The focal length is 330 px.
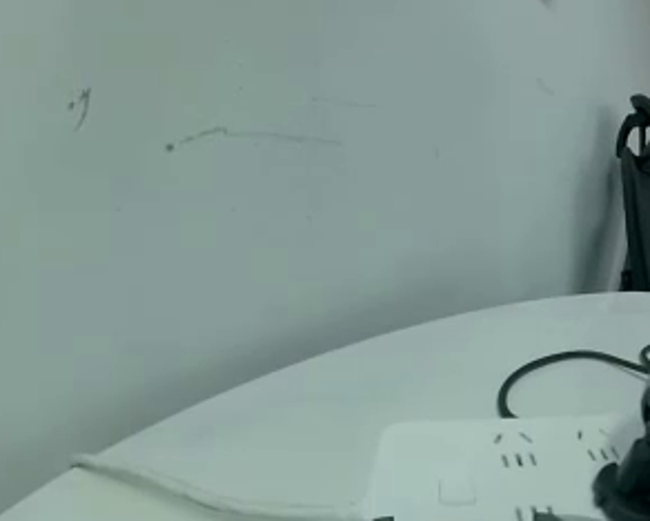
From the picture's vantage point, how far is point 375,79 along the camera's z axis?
1.085 feet

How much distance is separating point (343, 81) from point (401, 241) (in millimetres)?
170

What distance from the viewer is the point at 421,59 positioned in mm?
355

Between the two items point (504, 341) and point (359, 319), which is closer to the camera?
point (504, 341)

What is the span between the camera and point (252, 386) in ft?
0.902

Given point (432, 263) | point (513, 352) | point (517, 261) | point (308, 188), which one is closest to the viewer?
point (513, 352)

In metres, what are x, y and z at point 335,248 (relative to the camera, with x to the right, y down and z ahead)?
(0.009, -0.012, 0.334)

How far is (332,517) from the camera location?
0.138m

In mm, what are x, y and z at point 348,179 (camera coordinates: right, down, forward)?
(20, -76, 333)

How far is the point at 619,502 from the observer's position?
0.070 m

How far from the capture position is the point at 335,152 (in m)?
0.323

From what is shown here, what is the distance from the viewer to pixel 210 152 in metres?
0.272

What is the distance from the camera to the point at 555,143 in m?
0.534

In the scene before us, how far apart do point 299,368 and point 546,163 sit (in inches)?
21.56

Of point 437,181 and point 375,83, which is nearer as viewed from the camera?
point 375,83

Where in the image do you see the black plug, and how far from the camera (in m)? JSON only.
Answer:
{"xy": [633, 493], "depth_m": 0.068}

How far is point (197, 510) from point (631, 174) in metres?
0.845

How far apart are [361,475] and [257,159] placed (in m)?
0.243
